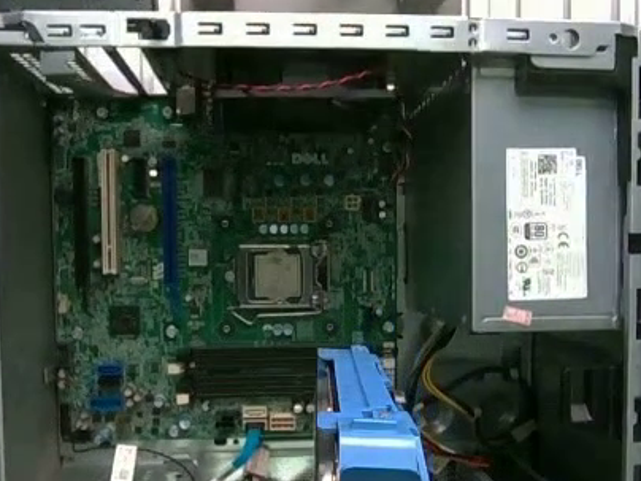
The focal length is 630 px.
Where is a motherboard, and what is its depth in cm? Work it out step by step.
Pixel: (222, 251)
Opposite edges: (56, 270), (395, 270)
Span in the image = 395 − 56 = 339 px
True span ≈ 24.2 cm
Distance = focal length × true span / span in the image = 630 × 24.2 / 339 = 45.0 cm
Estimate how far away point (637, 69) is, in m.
0.312
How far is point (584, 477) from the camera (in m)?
0.388
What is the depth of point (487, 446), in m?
0.467
